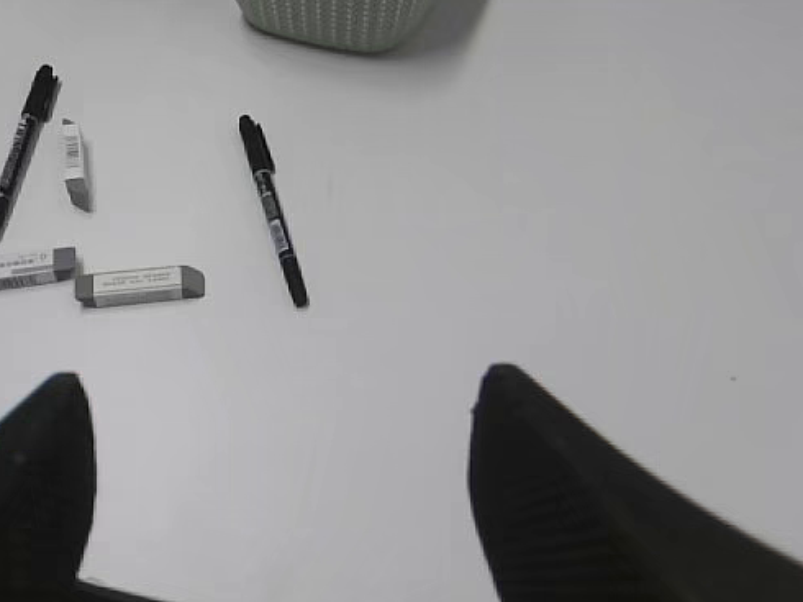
Query: Which image direction, left or right, takes a centred tool away from the eraser seen at (153,284)?
Result: right
Query: Which way should I slide the picture under the crop box to centre the black pen seen at (263,164), right or left?
Result: right
Query: The black pen seen at (263,164) would vanish from the frame earliest under a pan in which direction, left or right?
Result: right
Query: If you rotated this photo by 180 degrees, would the black pen seen at (263,164) be the higher of the two, compared with the eraser seen at (153,284)?
Result: no
Query: Suppose you trimmed away the left half of the picture. Would most of the eraser seen at (153,284) remain?
Result: no
